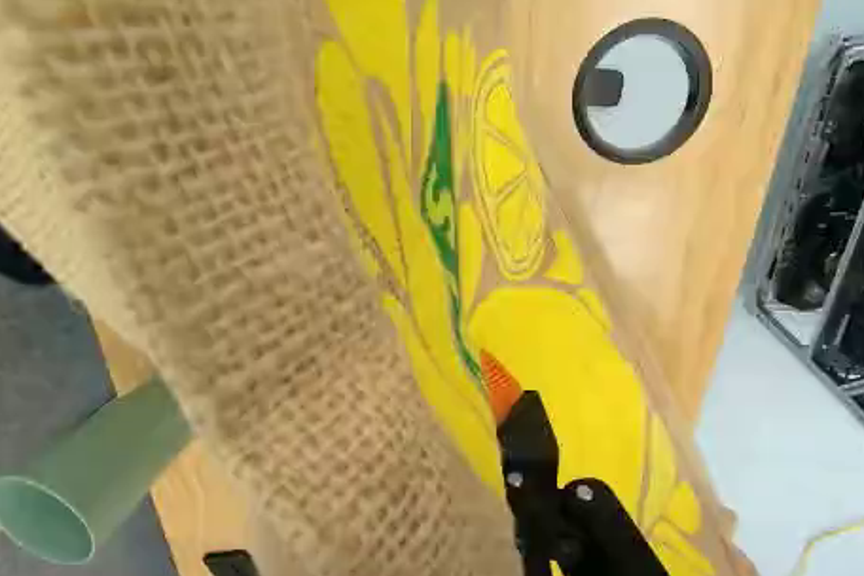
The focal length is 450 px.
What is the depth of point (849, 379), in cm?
70.9
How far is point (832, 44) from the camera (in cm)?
86.4
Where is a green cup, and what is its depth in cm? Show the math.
Location: (116, 472)
Edges: (69, 436), (124, 517)
Span in the image = sqrt((124 - 69)^2 + (517 - 436)^2) = 98 px
Physical span: about 7.6 cm
Depth = focal length * physical span / span in the image = 450 * 7.6 / 98 = 34.9 cm
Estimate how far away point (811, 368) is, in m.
0.788
